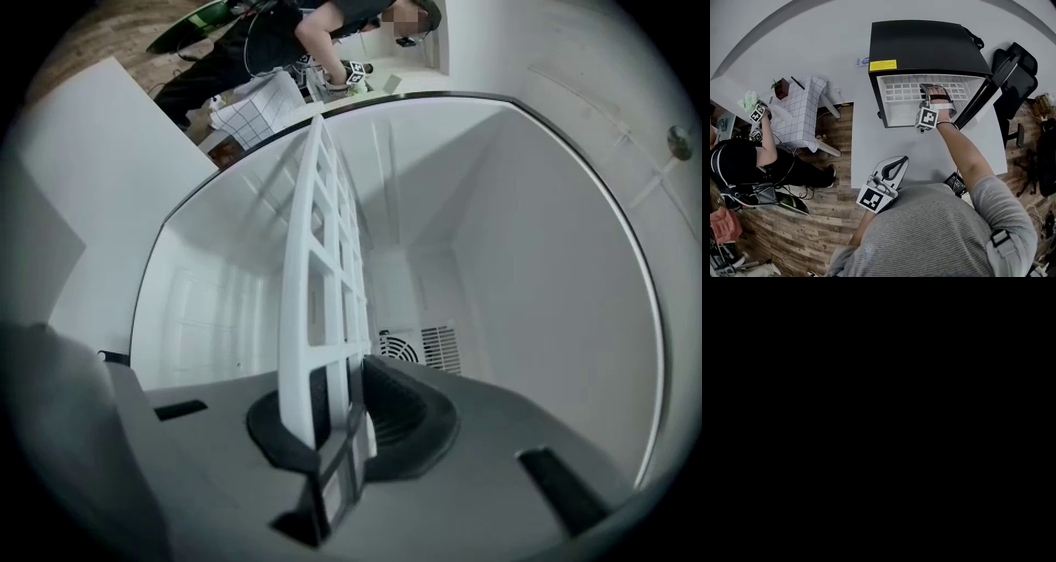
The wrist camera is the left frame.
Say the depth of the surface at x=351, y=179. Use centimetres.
14.3 centimetres

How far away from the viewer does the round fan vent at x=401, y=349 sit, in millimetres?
215 millimetres

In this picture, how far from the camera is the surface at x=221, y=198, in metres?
0.145 metres

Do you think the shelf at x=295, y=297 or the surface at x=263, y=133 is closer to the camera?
the shelf at x=295, y=297

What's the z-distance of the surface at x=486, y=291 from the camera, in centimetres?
16.9 centimetres

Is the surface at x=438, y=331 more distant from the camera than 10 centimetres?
yes

